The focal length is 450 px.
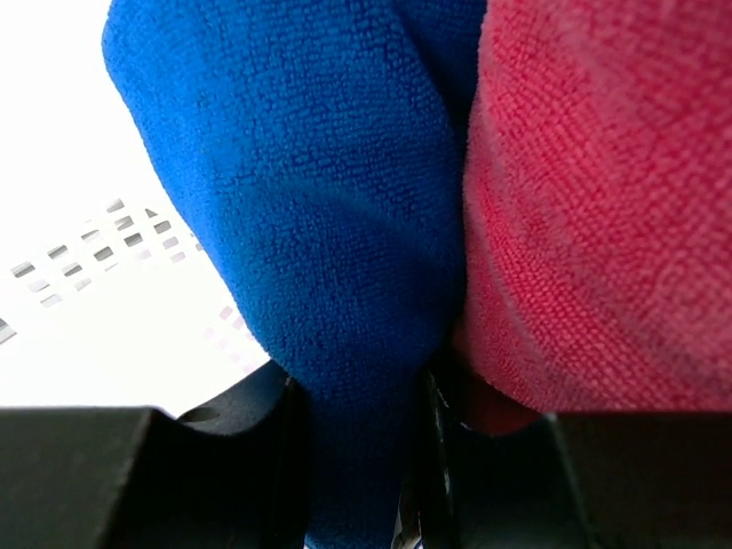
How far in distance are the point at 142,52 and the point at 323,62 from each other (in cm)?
3.6

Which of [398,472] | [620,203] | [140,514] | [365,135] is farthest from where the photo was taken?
[398,472]

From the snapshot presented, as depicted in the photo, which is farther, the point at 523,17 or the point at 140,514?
the point at 523,17

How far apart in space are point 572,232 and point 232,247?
61mm

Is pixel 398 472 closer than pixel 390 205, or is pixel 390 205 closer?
pixel 390 205

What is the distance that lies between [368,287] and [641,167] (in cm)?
5.1

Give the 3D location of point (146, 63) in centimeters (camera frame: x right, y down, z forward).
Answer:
(-4.2, -3.9, 8.7)

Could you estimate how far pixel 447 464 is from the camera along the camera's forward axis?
2.99 inches

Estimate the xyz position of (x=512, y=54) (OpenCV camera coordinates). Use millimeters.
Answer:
(22, -33, 70)

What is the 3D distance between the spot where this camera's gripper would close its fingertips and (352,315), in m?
0.057

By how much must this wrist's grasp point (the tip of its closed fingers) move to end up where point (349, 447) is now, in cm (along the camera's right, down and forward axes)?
(-0.2, 2.3, -4.7)

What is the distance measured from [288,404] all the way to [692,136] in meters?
0.076

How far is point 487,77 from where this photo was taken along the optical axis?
0.249 feet

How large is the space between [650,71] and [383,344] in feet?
0.214

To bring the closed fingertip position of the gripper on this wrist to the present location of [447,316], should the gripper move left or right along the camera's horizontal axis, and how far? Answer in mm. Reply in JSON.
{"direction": "right", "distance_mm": 21}

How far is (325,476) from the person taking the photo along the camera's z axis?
10.5cm

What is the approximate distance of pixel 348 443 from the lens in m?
0.102

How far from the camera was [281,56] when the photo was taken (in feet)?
0.259

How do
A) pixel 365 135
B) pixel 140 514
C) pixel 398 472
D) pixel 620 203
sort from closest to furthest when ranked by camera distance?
pixel 140 514, pixel 620 203, pixel 365 135, pixel 398 472

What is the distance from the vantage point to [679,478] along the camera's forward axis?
0.112 feet

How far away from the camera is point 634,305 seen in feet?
0.218

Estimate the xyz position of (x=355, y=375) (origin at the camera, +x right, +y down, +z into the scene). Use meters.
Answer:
(-0.003, 0.022, 0.097)

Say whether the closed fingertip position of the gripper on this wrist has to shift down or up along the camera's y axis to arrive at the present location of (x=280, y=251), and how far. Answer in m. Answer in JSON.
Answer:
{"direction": "up", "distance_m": 0.021}

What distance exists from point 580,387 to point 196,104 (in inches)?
3.37

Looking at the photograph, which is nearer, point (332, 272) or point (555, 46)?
point (555, 46)

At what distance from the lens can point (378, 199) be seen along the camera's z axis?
8.9 centimetres

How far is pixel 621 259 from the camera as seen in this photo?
66 millimetres
